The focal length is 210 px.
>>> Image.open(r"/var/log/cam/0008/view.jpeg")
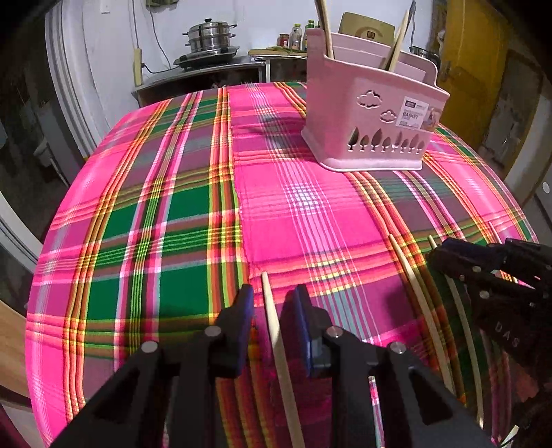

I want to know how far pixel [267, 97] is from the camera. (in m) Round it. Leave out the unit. 0.33
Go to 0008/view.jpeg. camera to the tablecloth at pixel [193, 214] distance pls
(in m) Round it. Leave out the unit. 0.16
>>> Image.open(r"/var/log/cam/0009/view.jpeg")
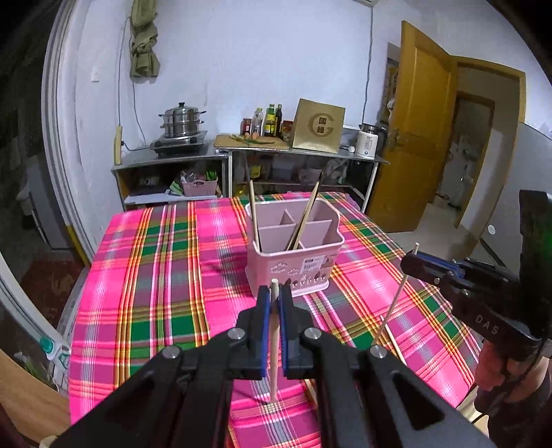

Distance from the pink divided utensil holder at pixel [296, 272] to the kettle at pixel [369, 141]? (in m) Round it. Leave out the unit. 1.25
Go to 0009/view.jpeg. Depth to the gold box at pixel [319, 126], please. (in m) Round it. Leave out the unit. 1.11
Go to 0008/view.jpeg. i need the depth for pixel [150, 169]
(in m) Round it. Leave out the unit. 0.21
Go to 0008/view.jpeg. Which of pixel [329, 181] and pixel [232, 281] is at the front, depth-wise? pixel [232, 281]
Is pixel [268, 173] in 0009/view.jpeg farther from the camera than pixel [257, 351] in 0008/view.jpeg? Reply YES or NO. YES.
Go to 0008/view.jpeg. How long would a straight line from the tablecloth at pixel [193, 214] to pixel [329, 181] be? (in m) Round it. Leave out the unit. 0.12
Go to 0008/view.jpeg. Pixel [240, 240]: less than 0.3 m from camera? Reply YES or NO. YES.
